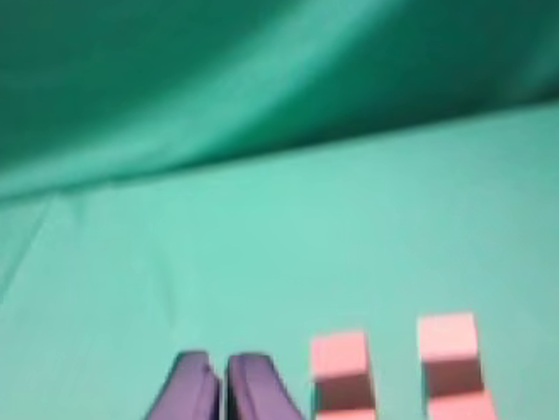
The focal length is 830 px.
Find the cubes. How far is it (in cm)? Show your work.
Location: (449, 354)
Edge pixels: (421, 357), (478, 351)
Apparent size = sqrt((478 - 421)**2 + (357 - 351)**2) = 57 px
Actual size ~ 2.9 cm
Depth = focal length * actual size / apparent size = 830 * 2.9 / 57 = 42.2 cm
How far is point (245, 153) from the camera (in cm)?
77.8
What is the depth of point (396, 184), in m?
0.65
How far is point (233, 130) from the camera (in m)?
0.77
